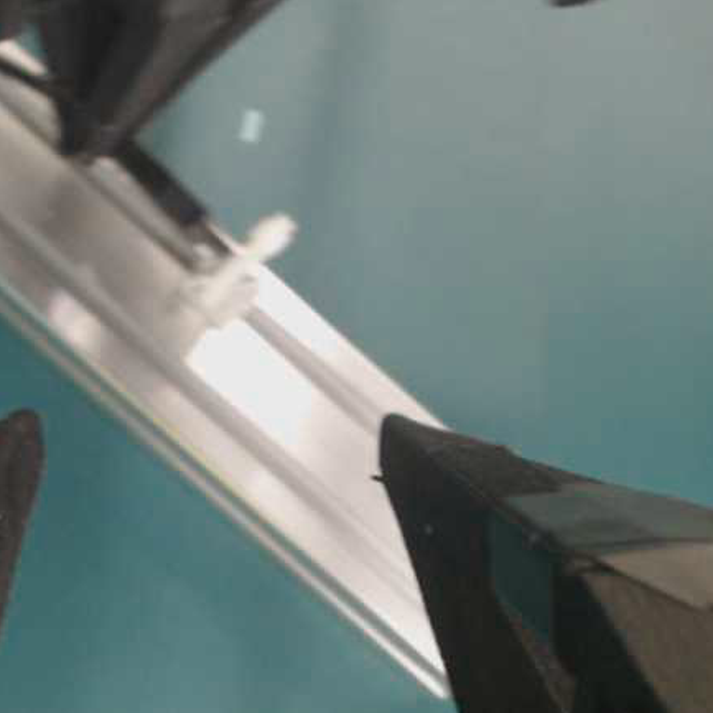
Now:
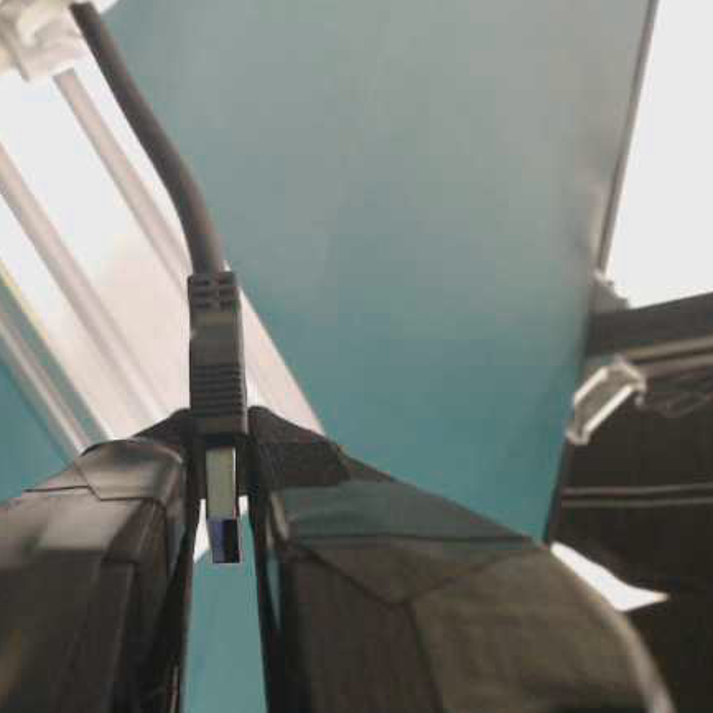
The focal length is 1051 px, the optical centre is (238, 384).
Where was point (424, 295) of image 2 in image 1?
[639, 343]
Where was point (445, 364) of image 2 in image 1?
[682, 402]
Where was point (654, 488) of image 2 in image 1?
out of view
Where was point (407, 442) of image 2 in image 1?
[662, 490]
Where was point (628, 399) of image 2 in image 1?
out of view
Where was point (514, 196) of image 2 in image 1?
[711, 212]
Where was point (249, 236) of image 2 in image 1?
[444, 351]
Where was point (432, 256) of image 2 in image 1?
[636, 302]
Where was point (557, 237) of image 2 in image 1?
out of view
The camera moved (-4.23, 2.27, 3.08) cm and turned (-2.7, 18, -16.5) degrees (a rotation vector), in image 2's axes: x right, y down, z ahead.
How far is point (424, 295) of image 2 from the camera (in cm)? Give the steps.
In image 1: (639, 343)
Lens distortion: small
Without the rotation = (639, 343) rotated by (2.7, -18, 16.5) degrees = (298, 361)
Parallax in x = 298 - 424 = -126 px
Pixels from centre = 298 - 238 = 60 px
Depth = (focal length * move right - pixels from centre * move ahead) / parallax = (1051 * (-4.23) - 60 * 3.08) / (-126) = (-4445.73 - 184.8) / (-126) = -4630.53 / (-126) = 36.8 cm
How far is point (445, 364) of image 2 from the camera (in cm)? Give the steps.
In image 1: (682, 402)
Lens distortion: small
Without the rotation = (682, 402) rotated by (2.7, -18, 16.5) degrees = (317, 424)
Parallax in x = 317 - 445 = -128 px
Pixels from centre = 317 - 238 = 79 px
Depth = (focal length * move right - pixels from centre * move ahead) / parallax = (1051 * (-4.23) - 79 * 3.08) / (-128) = (-4445.73 - 243.32) / (-128) = -4689.05 / (-128) = 36.6 cm
